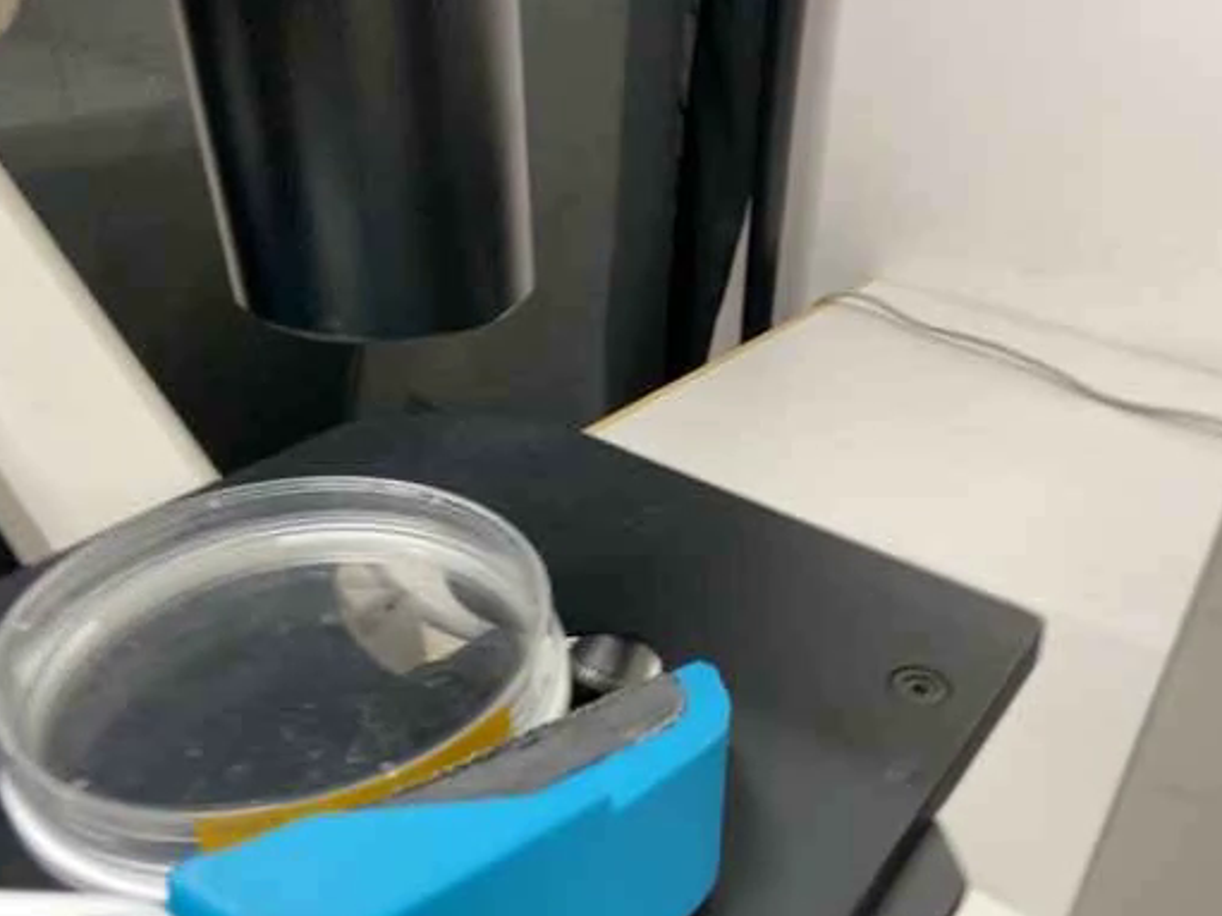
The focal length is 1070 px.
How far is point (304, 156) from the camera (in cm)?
13.9
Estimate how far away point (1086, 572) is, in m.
0.616
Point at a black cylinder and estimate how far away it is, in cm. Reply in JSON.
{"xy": [369, 173], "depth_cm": 14.1}
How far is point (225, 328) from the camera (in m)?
0.636
